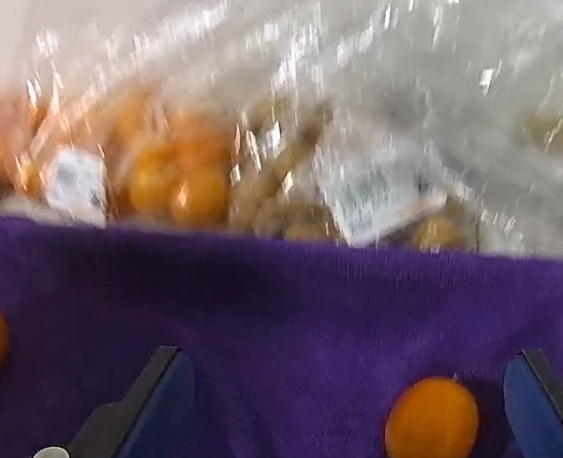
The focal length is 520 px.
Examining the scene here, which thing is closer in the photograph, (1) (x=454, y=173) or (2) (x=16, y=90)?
(1) (x=454, y=173)

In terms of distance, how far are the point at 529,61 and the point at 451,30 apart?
0.043 meters

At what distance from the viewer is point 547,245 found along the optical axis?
0.684 feet

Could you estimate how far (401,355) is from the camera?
197 millimetres

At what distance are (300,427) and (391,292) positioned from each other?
0.064 meters

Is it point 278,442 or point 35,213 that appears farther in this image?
point 35,213

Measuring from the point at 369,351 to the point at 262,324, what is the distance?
0.048m

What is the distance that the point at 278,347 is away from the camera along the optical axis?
0.217 metres

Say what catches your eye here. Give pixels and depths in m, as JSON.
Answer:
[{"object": "kumquat", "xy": [432, 427], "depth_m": 0.157}]

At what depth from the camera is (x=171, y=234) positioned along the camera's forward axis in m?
0.231

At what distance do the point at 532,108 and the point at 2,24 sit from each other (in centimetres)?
38.6

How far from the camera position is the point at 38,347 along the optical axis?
0.792 ft

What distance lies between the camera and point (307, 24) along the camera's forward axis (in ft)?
0.862

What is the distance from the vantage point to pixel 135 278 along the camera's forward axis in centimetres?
23.9

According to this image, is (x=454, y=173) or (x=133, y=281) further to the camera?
(x=133, y=281)

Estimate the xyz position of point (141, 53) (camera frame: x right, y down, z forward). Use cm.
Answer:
(-8.6, -10.4, 29.5)

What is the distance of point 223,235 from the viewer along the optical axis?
0.224m

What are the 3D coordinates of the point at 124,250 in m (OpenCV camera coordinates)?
(-0.074, 0.010, 0.237)
